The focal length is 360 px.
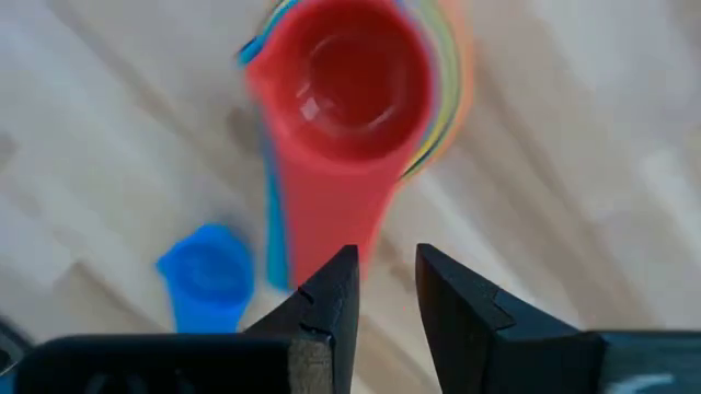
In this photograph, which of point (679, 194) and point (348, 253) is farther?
point (679, 194)

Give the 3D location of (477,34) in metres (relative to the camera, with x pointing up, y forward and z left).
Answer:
(0.080, 0.173, -0.059)

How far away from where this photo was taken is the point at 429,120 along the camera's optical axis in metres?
0.129

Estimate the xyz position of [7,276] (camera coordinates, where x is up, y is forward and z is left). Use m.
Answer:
(-0.057, 0.254, 0.252)

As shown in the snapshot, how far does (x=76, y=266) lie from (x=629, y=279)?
1.179 ft

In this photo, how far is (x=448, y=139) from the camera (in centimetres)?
19.1

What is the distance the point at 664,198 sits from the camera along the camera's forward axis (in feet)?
0.627

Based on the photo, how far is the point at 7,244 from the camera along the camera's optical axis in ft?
0.800

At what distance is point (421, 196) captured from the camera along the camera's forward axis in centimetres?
20.4

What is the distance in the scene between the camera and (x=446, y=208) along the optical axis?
20.5 centimetres

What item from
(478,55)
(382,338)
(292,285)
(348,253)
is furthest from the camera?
(382,338)

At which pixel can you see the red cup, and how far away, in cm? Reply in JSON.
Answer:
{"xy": [356, 81], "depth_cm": 14.9}

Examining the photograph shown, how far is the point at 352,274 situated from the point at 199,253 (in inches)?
6.19

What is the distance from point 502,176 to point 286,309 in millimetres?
163

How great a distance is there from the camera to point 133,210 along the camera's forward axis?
225 mm

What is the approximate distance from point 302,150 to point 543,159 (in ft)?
0.440

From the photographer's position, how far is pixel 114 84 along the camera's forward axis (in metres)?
0.198

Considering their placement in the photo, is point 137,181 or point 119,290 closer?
point 137,181
